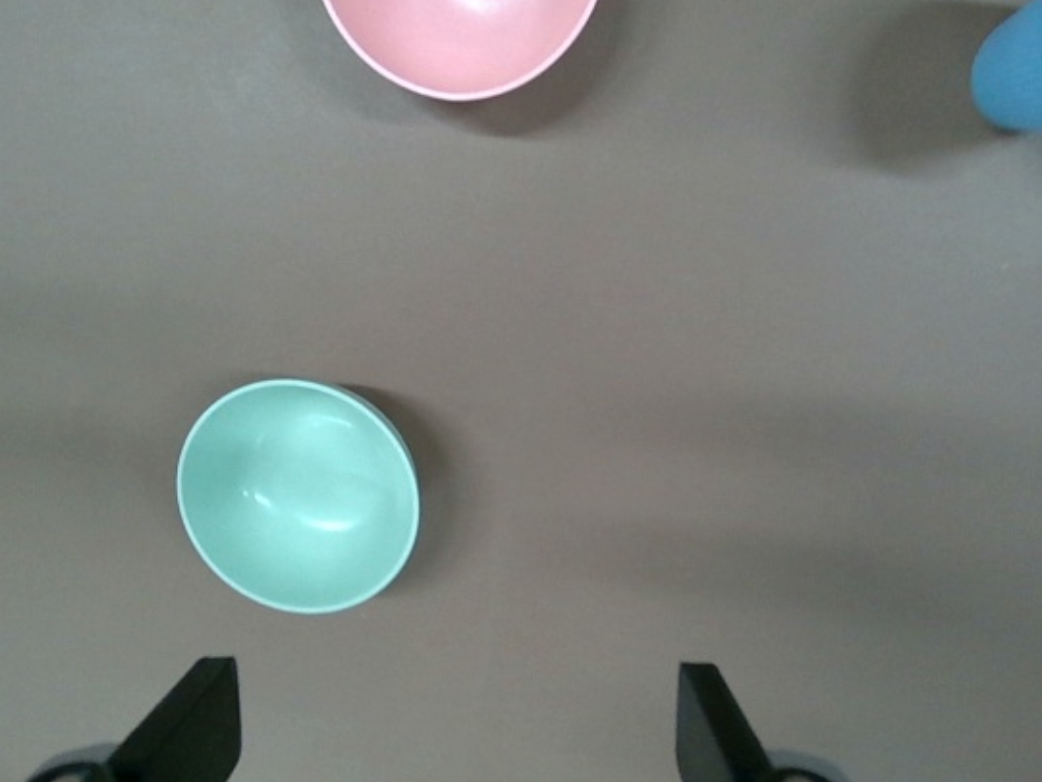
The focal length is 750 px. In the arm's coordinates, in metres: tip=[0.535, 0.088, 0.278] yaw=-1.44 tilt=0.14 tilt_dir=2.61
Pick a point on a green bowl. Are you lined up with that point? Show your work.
Green bowl: pixel (298, 495)
Going straight down, the gripper lands at: (532, 401)
Error right in the picture: about -0.144 m
Error up in the picture: about -0.060 m
Picture right, in the arm's axes = (cos(yaw), sin(yaw)) = (cos(-1.44), sin(-1.44)) = (0.130, -0.991)
Picture up, in the arm's axes = (-sin(yaw), cos(yaw)) = (0.991, 0.130)
Move = error right * picture right + error up * picture up = -0.144 * (0.130, -0.991) + (-0.060) * (0.991, 0.130) = (-0.078, 0.135) m
Goal = tip + move = (0.535, 0.088) + (-0.078, 0.135) = (0.457, 0.223) m
Distance to move = sqrt((-0.078)^2 + 0.135^2) = 0.156 m
Lined up (within 0.02 m)? 0.156 >= 0.02, so no
